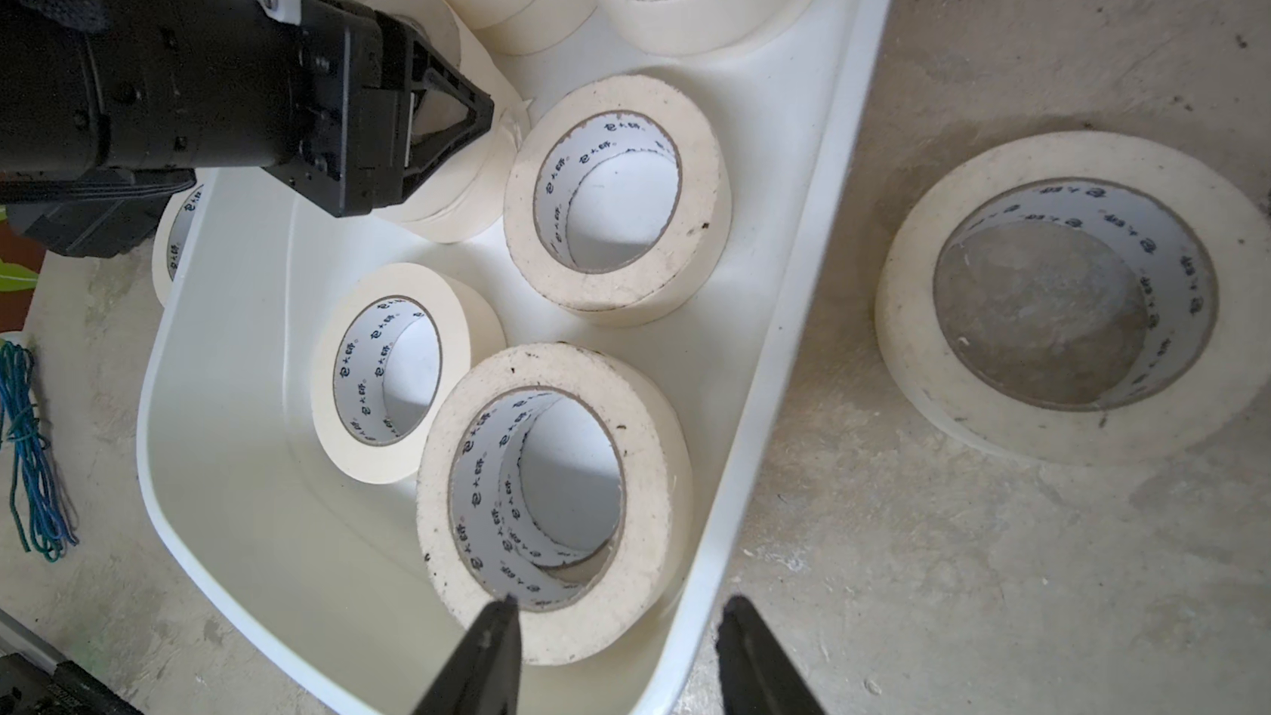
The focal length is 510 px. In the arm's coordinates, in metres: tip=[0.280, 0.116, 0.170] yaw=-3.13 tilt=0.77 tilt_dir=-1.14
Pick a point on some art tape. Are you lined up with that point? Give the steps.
Art tape: pixel (556, 369)
Going straight down, the gripper lands at: (697, 563)
Gap right in the picture ≈ -0.058 m
Gap up in the picture ≈ 0.062 m
Picture right, in the arm's axes = (cos(yaw), sin(yaw)) = (cos(-3.13), sin(-3.13)) = (-1.000, -0.012)
Picture up, in the arm's axes = (-sin(yaw), cos(yaw)) = (0.012, -1.000)
Move = gap right × picture right + gap up × picture up = -0.058 × (-1.000, -0.012) + 0.062 × (0.012, -1.000) = (0.059, -0.061) m
Goal = tip + move = (0.280, 0.116) + (0.059, -0.061) = (0.339, 0.055) m
Distance to move = √(0.059² + (-0.061)²) = 0.085 m
Lined up (within 0.02 m)? 0.085 ≥ 0.02, so no
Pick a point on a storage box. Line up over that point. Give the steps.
Storage box: pixel (229, 355)
Going straight down, the gripper lands at: (697, 563)
Gap right in the picture ≈ -0.291 m
Gap up in the picture ≈ 0.085 m
Picture right, in the arm's axes = (cos(yaw), sin(yaw)) = (cos(-3.13), sin(-3.13)) = (-1.000, -0.012)
Picture up, in the arm's axes = (-sin(yaw), cos(yaw)) = (0.012, -1.000)
Move = gap right × picture right + gap up × picture up = -0.291 × (-1.000, -0.012) + 0.085 × (0.012, -1.000) = (0.292, -0.082) m
Goal = tip + move = (0.280, 0.116) + (0.292, -0.082) = (0.572, 0.034) m
Distance to move = √(0.292² + (-0.082)²) = 0.303 m
Lined up already (within 0.02 m)? 0.303 ≥ 0.02, so no
